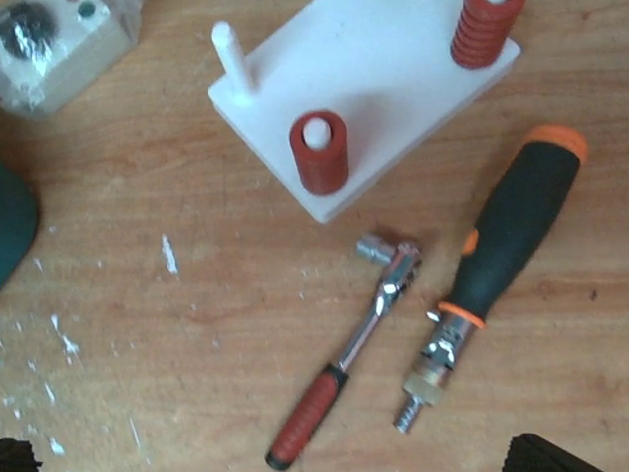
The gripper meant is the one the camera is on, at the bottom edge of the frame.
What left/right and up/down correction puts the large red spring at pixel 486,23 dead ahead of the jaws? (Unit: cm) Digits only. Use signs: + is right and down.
(+11.2, -8.1)
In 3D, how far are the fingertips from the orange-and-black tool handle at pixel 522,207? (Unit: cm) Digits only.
22.7
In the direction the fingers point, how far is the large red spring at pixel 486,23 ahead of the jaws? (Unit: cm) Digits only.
22.5
